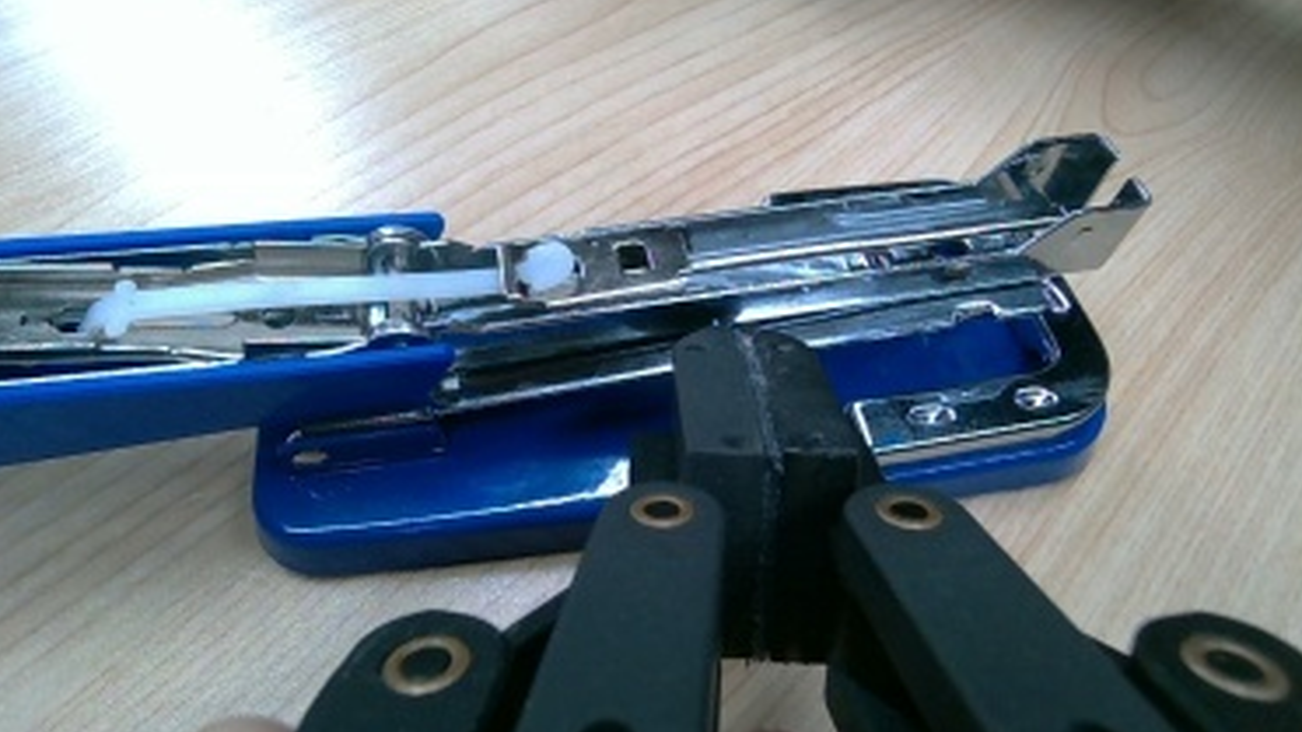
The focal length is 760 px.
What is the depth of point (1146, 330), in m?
0.147
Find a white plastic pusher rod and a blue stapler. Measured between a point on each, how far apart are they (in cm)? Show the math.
White plastic pusher rod: at (134, 302), depth ≈ 9.2 cm
Blue stapler: at (442, 369), depth ≈ 9.5 cm
Difference in the image plane ≈ 3.8 cm
Depth difference = 9.5 - 9.2 = 0.3 cm
Distance = sqrt(difference in the image plane^2 + depth difference^2) = sqrt(3.8^2 + 0.3^2) = 3.8 cm
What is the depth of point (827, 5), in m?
0.204
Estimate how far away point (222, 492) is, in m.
0.115
